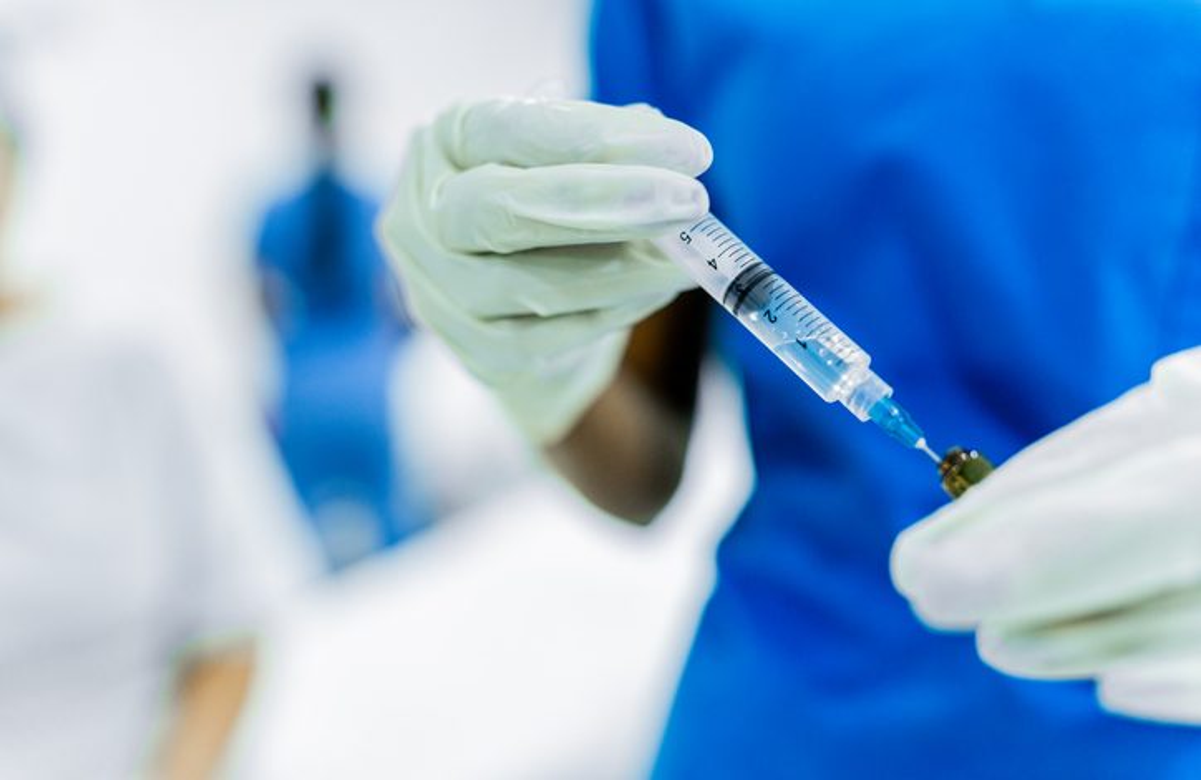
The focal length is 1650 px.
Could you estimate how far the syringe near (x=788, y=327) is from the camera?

I'd estimate 35.4cm.

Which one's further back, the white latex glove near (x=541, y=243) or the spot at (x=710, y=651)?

The spot at (x=710, y=651) is further.

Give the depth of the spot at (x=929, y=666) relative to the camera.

Looks like 38.6cm.

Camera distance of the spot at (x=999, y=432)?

I'd estimate 38.1cm.

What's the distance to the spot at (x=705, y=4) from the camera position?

The spot at (x=705, y=4) sits about 41.0cm away.

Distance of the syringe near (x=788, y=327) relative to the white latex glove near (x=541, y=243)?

They're about 5.7cm apart.

